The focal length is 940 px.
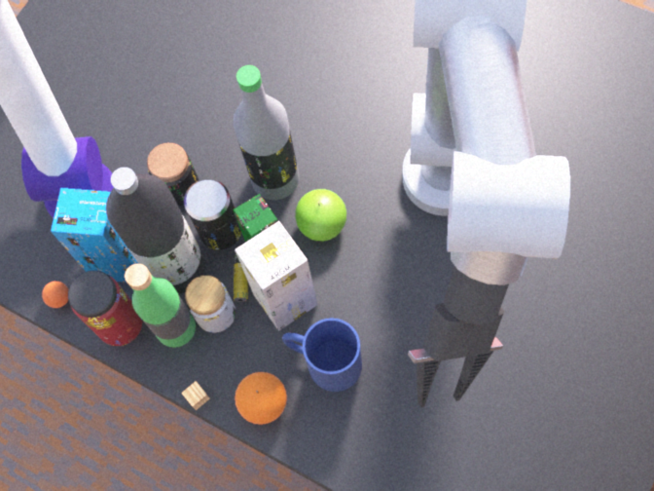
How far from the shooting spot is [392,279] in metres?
1.409

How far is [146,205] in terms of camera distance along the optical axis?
118.3cm

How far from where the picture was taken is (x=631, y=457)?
1292mm

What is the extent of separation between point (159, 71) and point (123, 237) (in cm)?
44.2

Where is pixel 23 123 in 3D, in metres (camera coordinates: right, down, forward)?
(-0.403, -0.162, 1.247)

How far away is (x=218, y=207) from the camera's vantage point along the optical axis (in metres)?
1.335

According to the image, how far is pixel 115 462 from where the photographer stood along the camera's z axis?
7.017ft

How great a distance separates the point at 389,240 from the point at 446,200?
104 mm

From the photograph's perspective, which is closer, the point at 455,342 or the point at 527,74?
the point at 455,342

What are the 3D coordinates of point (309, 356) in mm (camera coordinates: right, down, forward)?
(-24, 158, 1345)

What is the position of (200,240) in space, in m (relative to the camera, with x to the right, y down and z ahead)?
(-0.194, -0.008, 1.452)

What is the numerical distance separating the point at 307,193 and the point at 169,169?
20.6cm

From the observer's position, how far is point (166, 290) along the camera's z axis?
1.254 meters

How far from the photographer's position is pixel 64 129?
4.277 ft

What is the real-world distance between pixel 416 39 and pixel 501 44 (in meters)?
0.086

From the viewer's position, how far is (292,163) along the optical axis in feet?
4.602

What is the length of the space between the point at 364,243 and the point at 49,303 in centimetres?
48.0

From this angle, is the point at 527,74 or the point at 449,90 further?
the point at 527,74

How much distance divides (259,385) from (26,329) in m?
1.163

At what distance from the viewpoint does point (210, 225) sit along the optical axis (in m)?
1.350
